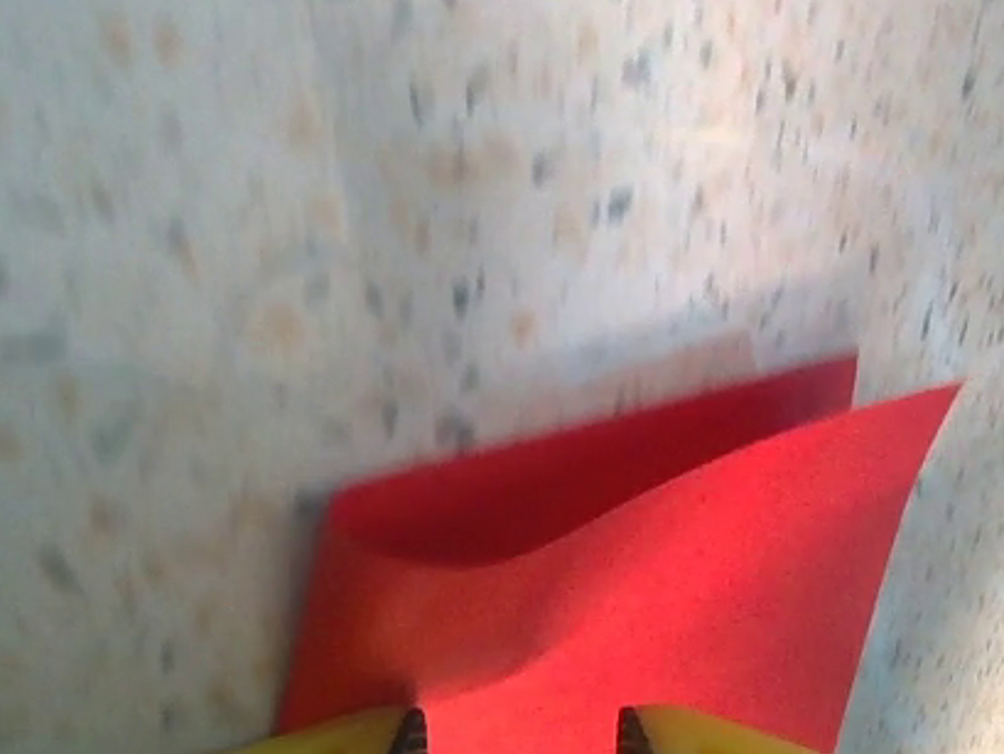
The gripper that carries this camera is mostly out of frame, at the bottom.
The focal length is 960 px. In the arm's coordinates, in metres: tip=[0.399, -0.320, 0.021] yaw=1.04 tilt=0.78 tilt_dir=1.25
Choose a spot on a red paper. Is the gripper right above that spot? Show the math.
Red paper: at (683, 553)
Going straight down, the gripper lands at: (458, 708)
Gap right in the image ≈ 0.036 m
Gap up in the image ≈ 0.006 m
Image right, in the arm's axes = (cos(yaw), sin(yaw)) = (cos(1.04), sin(1.04)) = (0.506, 0.862)
Image up, in the arm's axes = (-sin(yaw), cos(yaw)) = (-0.862, 0.506)
Move = gap right * image right + gap up * image up = 0.036 * (0.506, 0.862) + 0.006 * (-0.862, 0.506) = (0.013, 0.034) m
New position = tip + move = (0.399, -0.320) + (0.013, 0.034) = (0.412, -0.286) m
Distance to move = sqrt(0.013^2 + 0.034^2) = 0.036 m
Lined up (within 0.02 m)? 0.036 >= 0.02, so no
